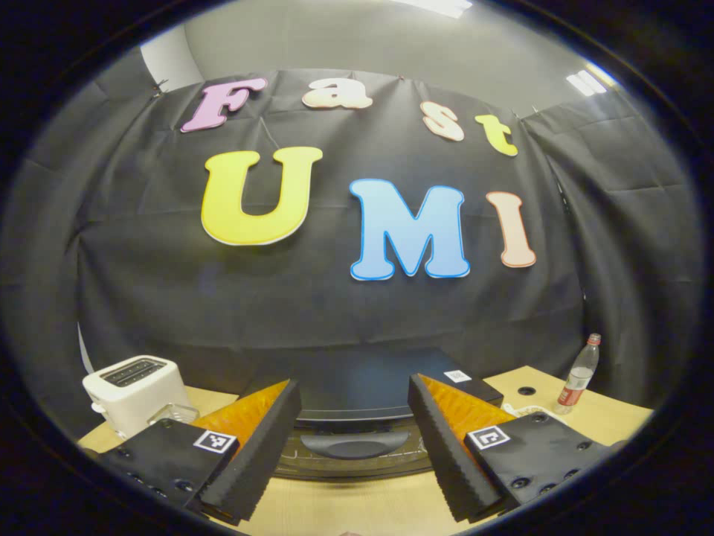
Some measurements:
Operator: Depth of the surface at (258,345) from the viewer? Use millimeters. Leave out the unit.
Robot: 542
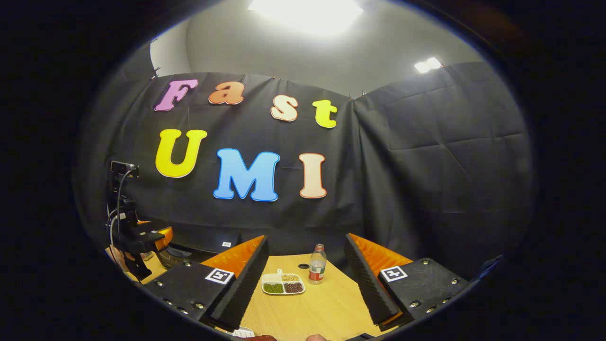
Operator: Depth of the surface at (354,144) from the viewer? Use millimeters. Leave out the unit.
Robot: 1076
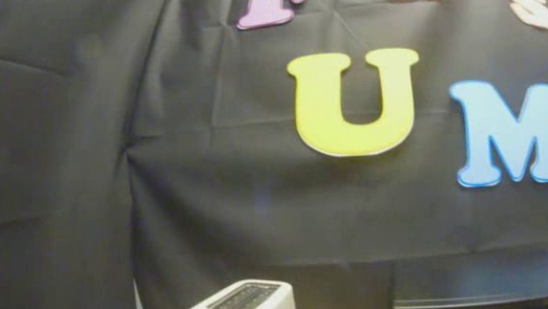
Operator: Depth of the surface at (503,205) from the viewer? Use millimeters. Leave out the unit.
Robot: 589
